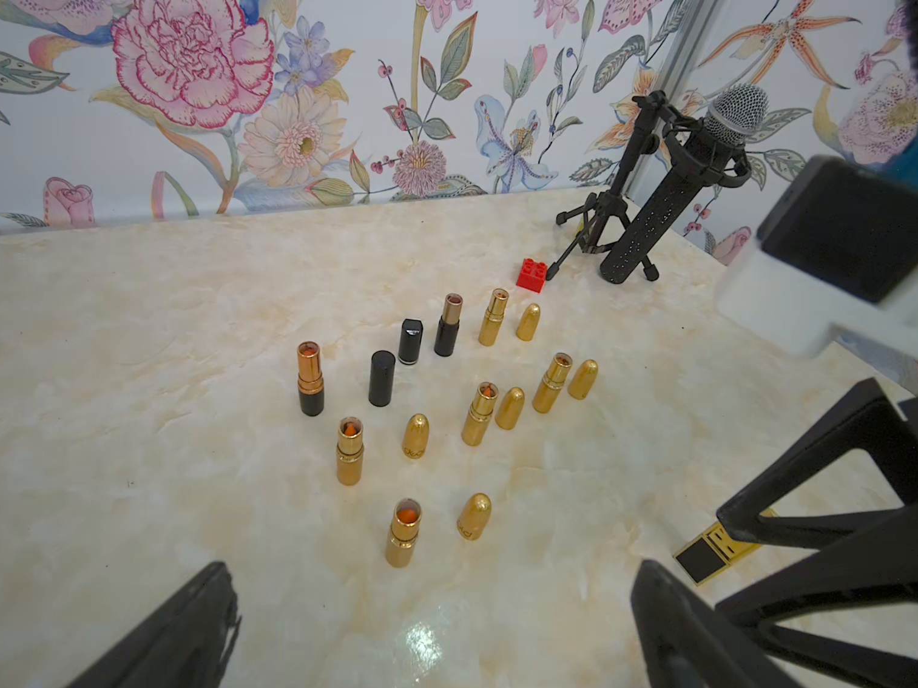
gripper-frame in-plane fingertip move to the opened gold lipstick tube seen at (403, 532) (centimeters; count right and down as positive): -1.9, 11.0
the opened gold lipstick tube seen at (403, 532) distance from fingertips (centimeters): 15.6
